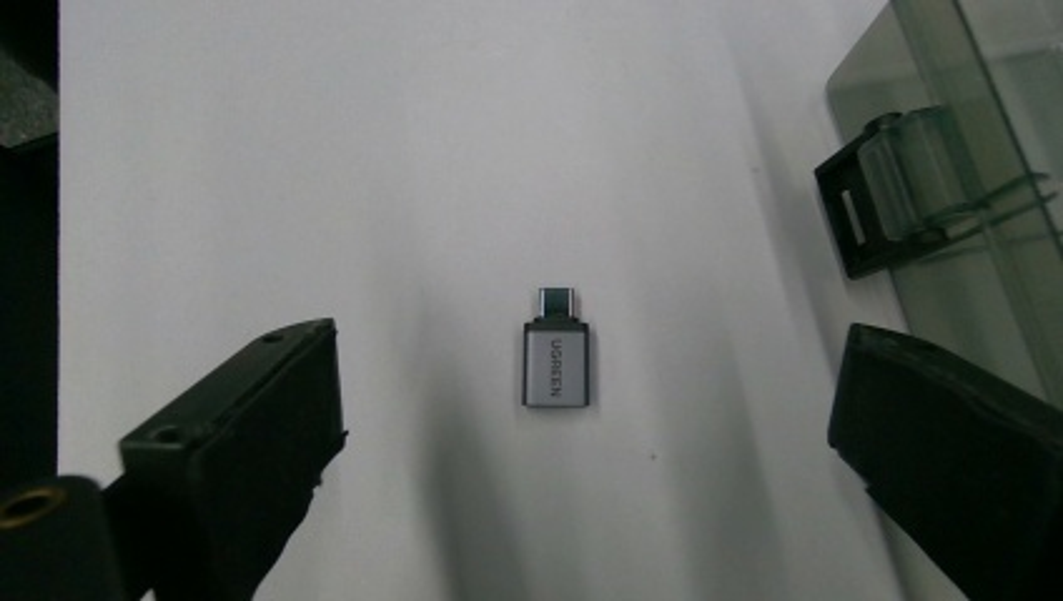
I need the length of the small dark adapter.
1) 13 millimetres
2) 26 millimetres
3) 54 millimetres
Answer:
2) 26 millimetres
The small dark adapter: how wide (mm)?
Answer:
14 millimetres
